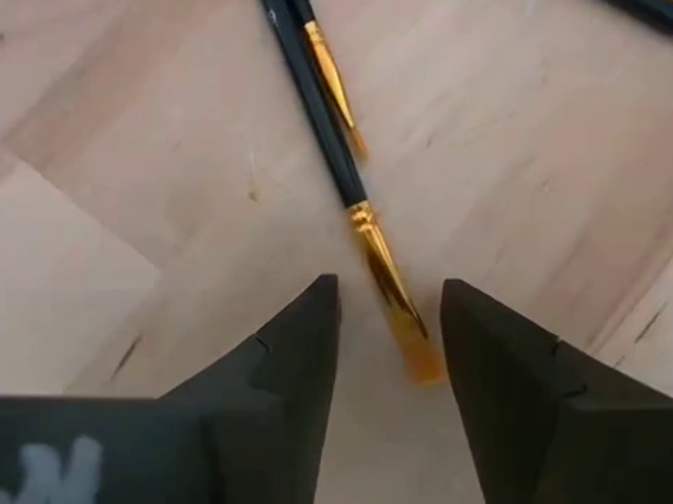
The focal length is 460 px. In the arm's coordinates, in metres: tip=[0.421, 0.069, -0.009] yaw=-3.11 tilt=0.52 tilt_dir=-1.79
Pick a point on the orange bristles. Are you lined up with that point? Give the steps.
Orange bristles: pixel (399, 313)
Where the gripper would land: (398, 328)
Error right in the image ≈ 0.000 m
Error up in the image ≈ 0.004 m
Image right, in the arm's axes = (cos(yaw), sin(yaw)) = (cos(-3.11), sin(-3.11)) = (-1.000, -0.032)
Image up, in the arm's axes = (-sin(yaw), cos(yaw)) = (0.032, -1.000)
Move = error right * image right + error up * image up = 0.000 * (-1.000, -0.032) + 0.004 * (0.032, -1.000) = (0.000, -0.004) m
New position = tip + move = (0.421, 0.069) + (0.000, -0.004) = (0.421, 0.065) m
Length of the move = sqrt(0.000^2 + (-0.004)^2) = 0.004 m
Lined up (within 0.02 m)? 0.004 < 0.02, so yes
